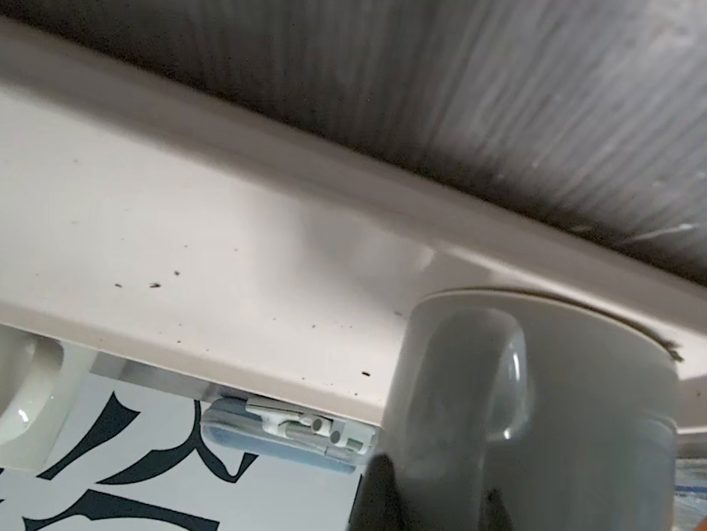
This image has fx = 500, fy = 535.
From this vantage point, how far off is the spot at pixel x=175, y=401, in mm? roughly 779 mm
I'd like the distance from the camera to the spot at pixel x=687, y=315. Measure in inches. roughly 3.3 in
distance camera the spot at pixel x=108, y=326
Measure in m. roughly 0.325 m
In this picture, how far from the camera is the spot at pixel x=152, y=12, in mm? roughly 77 mm
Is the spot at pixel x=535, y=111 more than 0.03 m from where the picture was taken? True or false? true
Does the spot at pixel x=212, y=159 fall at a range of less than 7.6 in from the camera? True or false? true
